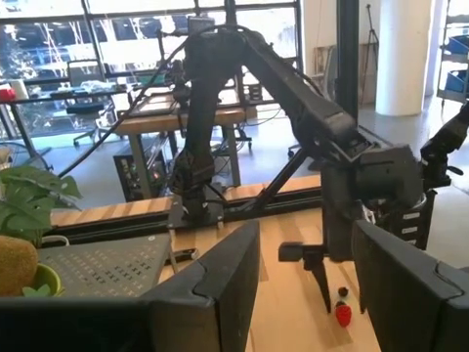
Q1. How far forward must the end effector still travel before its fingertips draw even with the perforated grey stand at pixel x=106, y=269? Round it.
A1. Around 23 cm.

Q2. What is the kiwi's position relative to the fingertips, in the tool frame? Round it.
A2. 23 cm to the left / 9 cm down / 11 cm forward.

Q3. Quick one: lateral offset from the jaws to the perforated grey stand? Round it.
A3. 23 cm to the left.

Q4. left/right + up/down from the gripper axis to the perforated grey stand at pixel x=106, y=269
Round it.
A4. 23 cm to the left / 18 cm down.

